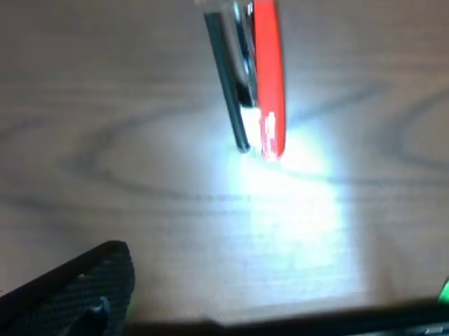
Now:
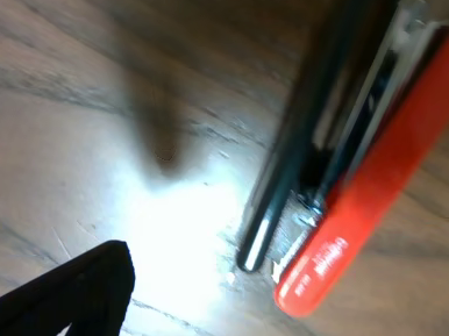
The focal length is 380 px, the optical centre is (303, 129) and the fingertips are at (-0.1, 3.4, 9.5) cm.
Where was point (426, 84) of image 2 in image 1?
[256, 31]
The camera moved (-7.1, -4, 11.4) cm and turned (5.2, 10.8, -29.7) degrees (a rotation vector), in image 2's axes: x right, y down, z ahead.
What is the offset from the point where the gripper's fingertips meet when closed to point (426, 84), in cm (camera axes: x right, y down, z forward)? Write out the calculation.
Same point in image 1: (256, 31)
Lens distortion: small
Corrected for the turn = (256, 31) rotated by (-5.2, -10.8, 29.7) degrees = (233, 35)
Shift in x = 233 - 426 = -193 px
Pixels from centre = 233 - 303 = -70 px
Depth = (focal length × move right - pixels from centre × move ahead) / shift = (380 × (-7.1) - (-70) × 11.4) / (-193) = (-2698 - (-798)) / (-193) = -1900 / (-193) = 9.8 cm
Right of the camera = (x - centre x) × depth / focal length = (426 - 303) × 9.8 / 380 = 3.2 cm
Down from the camera = (y - centre y) × depth / focal length = (84 - 129) × 9.8 / 380 = -1.2 cm
From the fingertips = (right, down, depth) - fingertips = (3.2, -1.2, 9.8) - (-0.1, 3.4, 9.5) = (3.3, -4.6, 0.3) cm
Between the fingers? no
